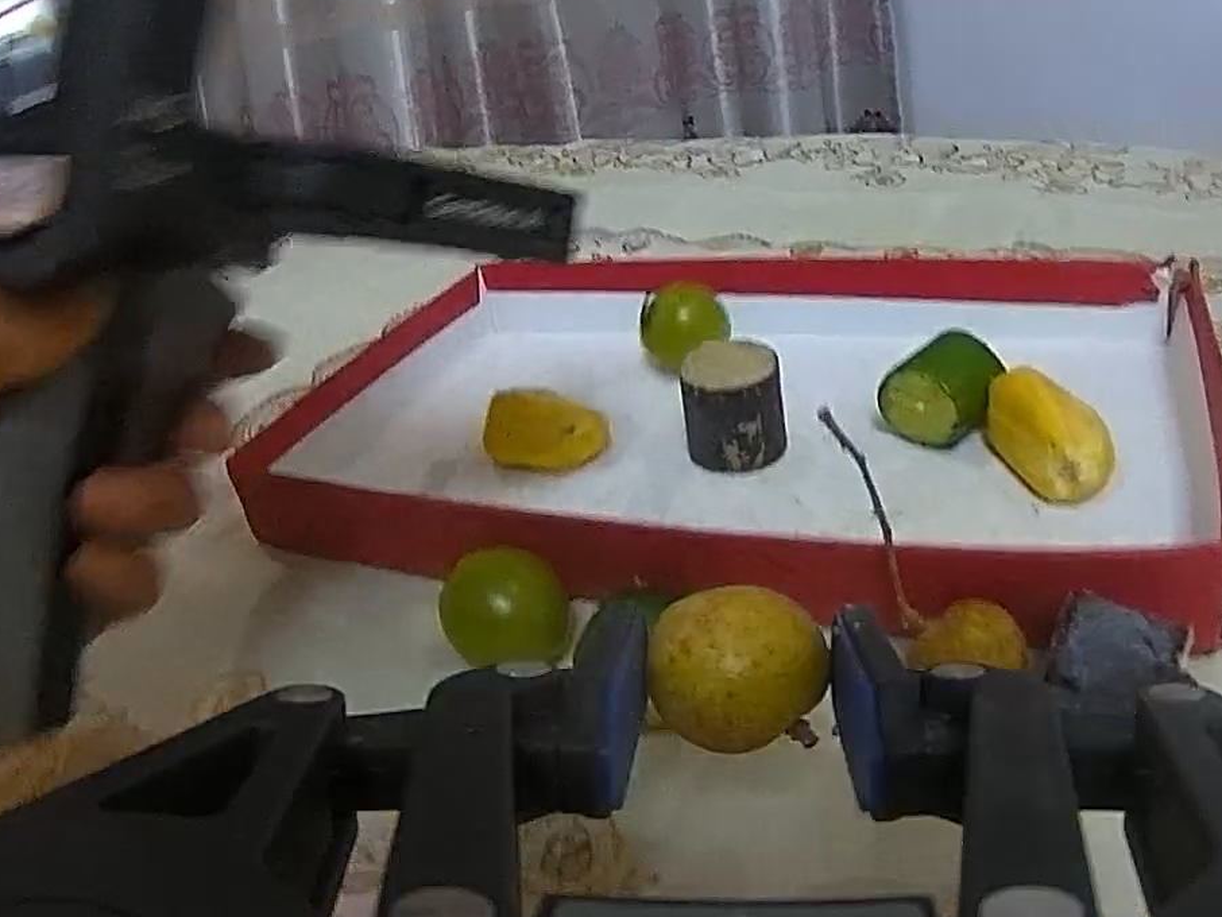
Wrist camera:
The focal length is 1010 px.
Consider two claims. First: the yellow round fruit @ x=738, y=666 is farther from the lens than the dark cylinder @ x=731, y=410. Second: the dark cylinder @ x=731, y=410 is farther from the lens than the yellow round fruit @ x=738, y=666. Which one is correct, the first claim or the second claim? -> The second claim.
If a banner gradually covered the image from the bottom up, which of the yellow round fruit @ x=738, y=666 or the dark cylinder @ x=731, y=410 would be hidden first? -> The yellow round fruit.
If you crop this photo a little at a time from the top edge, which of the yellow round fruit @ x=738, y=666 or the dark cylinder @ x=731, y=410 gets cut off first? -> The dark cylinder.
